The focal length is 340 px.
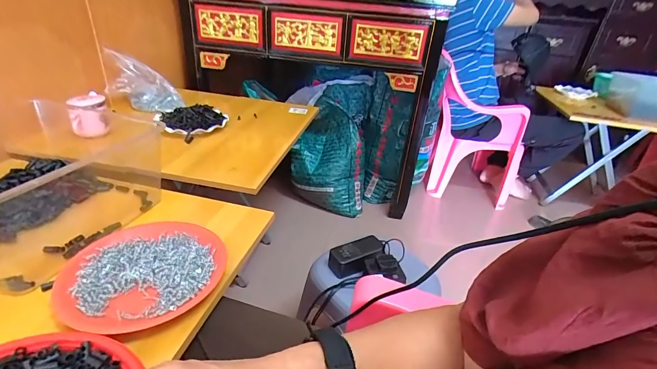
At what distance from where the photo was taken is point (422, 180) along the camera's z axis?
1606mm

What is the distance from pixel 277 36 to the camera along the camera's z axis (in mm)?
1174

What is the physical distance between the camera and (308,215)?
1470 mm

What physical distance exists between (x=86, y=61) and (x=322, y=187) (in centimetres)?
90.5

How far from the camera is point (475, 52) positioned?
1.459 m

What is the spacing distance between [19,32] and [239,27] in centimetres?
61.5

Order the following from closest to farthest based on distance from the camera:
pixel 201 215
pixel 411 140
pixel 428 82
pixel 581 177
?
pixel 201 215
pixel 428 82
pixel 411 140
pixel 581 177

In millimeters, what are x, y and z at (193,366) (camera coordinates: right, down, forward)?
(-90, 122, 225)

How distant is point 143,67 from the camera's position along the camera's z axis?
0.968 meters

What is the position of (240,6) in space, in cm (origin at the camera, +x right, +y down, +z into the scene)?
(-29.8, -60.3, 113.9)

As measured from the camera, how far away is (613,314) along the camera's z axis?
0.185 m

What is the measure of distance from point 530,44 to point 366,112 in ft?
2.311

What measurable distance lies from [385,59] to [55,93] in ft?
3.335

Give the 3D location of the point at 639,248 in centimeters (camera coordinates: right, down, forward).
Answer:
(18.3, 3.7, 19.7)

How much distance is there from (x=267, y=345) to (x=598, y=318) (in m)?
0.379

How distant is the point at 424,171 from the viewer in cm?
158.8

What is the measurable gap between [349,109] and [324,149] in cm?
21.0

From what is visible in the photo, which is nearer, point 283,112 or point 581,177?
point 283,112

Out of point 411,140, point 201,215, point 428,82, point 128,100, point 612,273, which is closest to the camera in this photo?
point 612,273

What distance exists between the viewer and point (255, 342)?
45.1cm

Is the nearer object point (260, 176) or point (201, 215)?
point (201, 215)

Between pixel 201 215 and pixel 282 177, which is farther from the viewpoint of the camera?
pixel 282 177

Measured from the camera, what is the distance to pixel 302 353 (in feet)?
0.843
